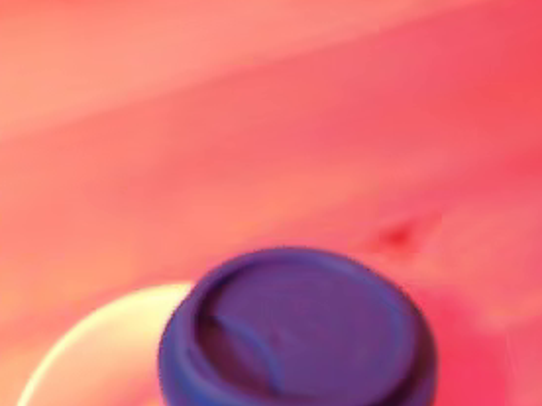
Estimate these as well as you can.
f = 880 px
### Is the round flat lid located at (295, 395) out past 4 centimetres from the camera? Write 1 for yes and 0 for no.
1

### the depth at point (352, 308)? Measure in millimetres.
98 millimetres

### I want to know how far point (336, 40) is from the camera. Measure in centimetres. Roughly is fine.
34 centimetres

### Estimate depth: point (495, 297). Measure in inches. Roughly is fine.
12 inches

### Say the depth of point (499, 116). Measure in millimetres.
327 millimetres

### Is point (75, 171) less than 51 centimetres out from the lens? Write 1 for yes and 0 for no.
1

